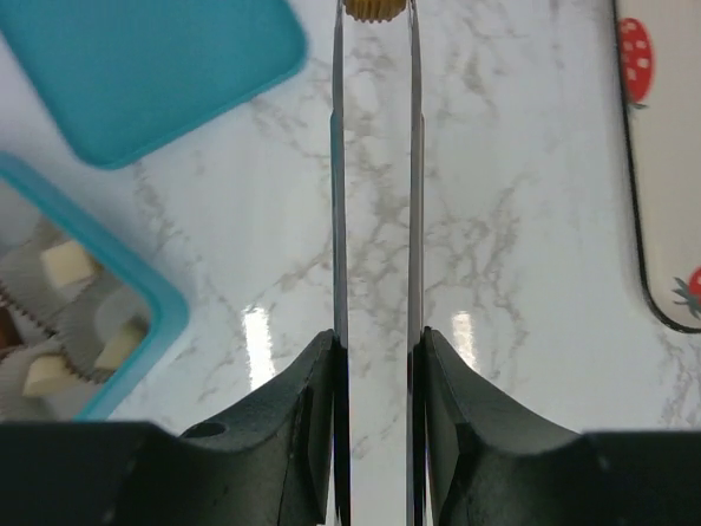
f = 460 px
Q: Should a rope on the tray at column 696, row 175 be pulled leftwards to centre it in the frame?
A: yes
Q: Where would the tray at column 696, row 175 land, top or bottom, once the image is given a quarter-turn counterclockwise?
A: top
